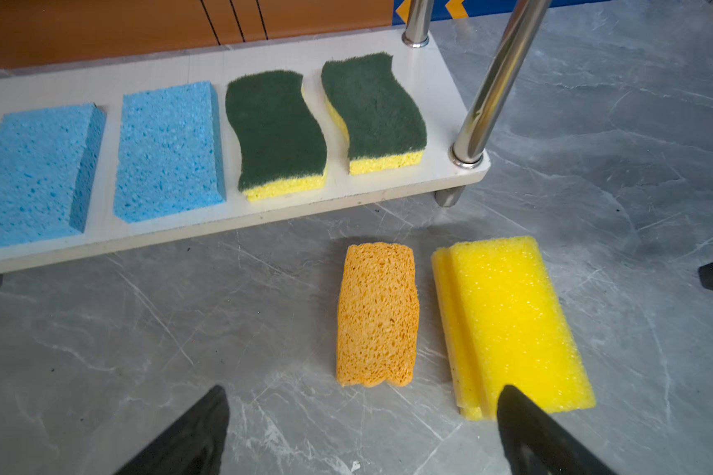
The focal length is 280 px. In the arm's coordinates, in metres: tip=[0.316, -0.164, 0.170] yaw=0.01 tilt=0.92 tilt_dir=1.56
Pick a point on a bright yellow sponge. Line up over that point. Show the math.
Bright yellow sponge: pixel (511, 342)
Where the gripper would land: (355, 396)
Error right in the image ≈ 0.105 m
Error up in the image ≈ 0.031 m
Image right, in the arm's axes = (cos(yaw), sin(yaw)) = (cos(0.01), sin(0.01)) = (1.000, 0.010)
Image up, in the arm's axes = (-sin(yaw), cos(yaw)) = (-0.010, 1.000)
Move = error right × image right + error up × image up = 0.105 × (1.000, 0.010) + 0.031 × (-0.010, 1.000) = (0.105, 0.032) m
Goal = tip + move = (0.316, -0.164) + (0.105, 0.032) = (0.421, -0.132) m
Length of the move = √(0.105² + 0.032²) = 0.110 m
Lined up before the move (within 0.02 m)? 0.110 ≥ 0.02, so no
